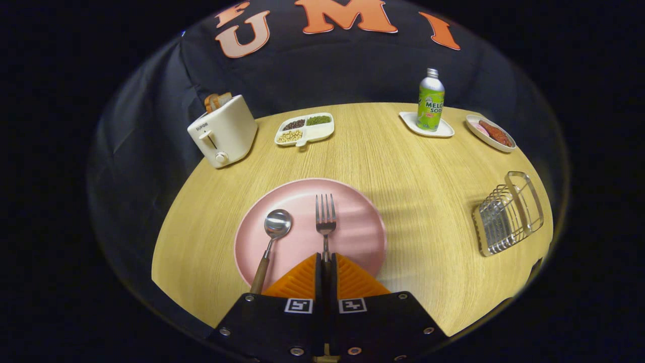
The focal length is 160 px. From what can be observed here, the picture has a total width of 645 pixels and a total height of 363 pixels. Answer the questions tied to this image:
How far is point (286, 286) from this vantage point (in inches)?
3.37

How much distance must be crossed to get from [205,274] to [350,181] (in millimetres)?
323

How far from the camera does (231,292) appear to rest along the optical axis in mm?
166

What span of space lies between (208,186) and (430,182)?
0.498 meters

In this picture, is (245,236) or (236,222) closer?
(245,236)

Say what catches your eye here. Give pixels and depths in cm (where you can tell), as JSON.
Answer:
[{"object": "spoon", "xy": [274, 234], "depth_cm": 21.9}, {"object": "cream toaster", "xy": [224, 132], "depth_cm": 31.3}, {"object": "fork", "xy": [326, 219], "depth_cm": 21.8}, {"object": "green soda bottle", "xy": [431, 101], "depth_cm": 27.1}, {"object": "pink plate", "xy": [358, 232], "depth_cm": 20.9}, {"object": "wire cutlery holder", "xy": [506, 214]}]

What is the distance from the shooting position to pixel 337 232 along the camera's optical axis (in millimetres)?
216

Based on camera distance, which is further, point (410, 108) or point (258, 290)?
point (410, 108)

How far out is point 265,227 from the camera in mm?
226

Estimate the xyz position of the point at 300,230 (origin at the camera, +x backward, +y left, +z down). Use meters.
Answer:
(-0.229, 0.038, 0.069)

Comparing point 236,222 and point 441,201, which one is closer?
point 441,201

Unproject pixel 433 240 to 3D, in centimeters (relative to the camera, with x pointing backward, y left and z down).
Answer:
(-18.2, -14.6, 8.3)

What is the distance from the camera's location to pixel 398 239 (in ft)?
0.648

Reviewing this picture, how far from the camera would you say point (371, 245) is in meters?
0.190

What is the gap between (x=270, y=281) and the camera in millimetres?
175

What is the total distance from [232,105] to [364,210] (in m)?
0.415

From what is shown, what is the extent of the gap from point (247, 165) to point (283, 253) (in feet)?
0.905

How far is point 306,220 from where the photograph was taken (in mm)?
238
